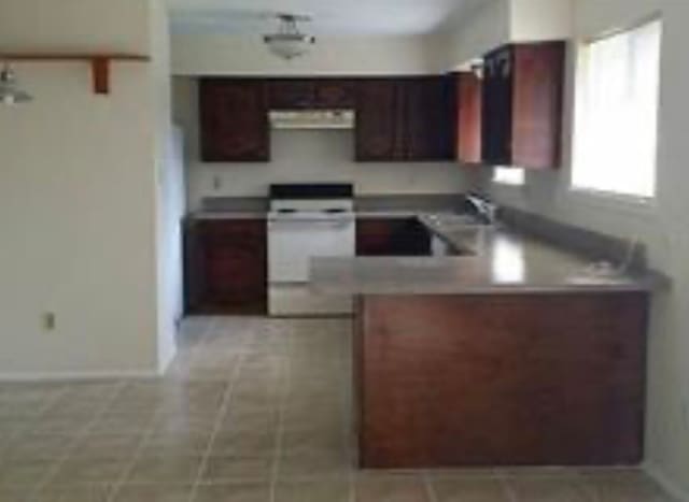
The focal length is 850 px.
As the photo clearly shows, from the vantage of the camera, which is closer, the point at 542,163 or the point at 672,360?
the point at 672,360

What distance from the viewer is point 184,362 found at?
578cm

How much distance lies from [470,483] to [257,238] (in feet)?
13.7

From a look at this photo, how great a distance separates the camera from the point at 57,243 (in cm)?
528

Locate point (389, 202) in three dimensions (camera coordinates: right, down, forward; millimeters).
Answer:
(420, -455, 8008)

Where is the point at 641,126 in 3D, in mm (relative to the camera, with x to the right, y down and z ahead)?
(1432, -603, 4113)

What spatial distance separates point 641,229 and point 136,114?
3.04 m

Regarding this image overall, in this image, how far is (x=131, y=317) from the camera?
540 cm

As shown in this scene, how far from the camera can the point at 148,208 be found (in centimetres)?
529

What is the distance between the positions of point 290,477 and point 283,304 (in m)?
3.66

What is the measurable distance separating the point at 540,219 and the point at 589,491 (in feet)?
7.15

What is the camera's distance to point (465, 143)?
23.0ft

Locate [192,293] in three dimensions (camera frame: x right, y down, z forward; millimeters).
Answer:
(-1342, 379, 7508)

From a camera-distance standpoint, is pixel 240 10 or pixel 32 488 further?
pixel 240 10

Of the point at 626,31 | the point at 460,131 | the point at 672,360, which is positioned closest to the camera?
the point at 672,360

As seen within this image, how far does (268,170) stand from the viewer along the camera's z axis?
26.2 ft

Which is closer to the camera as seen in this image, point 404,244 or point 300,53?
point 300,53

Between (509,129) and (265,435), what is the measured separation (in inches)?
86.8

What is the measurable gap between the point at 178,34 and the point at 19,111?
2.49m

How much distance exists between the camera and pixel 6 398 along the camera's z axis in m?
4.96

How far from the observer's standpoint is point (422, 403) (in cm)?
377

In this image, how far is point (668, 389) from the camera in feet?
11.7

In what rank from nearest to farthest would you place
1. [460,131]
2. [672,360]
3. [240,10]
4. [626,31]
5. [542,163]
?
[672,360] → [626,31] → [542,163] → [240,10] → [460,131]
